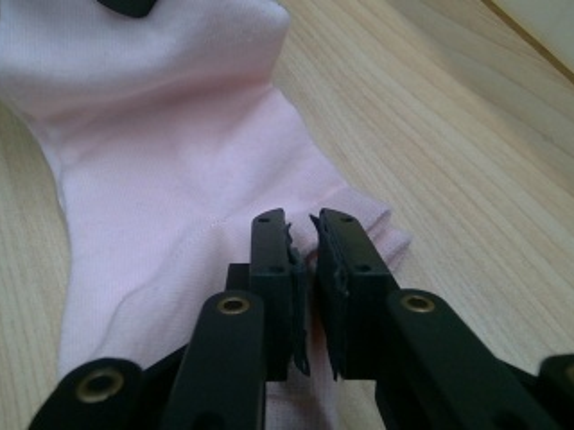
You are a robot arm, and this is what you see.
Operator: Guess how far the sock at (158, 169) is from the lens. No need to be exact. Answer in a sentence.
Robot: The estimated depth of the sock at (158, 169) from the camera is 11 centimetres.
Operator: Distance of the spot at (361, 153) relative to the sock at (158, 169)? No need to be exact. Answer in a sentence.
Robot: Measured point to point, the sock at (158, 169) and the spot at (361, 153) are 7 centimetres apart.
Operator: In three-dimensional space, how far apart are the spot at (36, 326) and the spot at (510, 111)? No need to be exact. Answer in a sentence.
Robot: The direct distance between the spot at (36, 326) and the spot at (510, 111) works out to 18 centimetres.
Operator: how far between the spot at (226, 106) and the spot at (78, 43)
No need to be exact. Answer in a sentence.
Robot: The spot at (78, 43) lies at a distance from the spot at (226, 106) of about 5 centimetres.
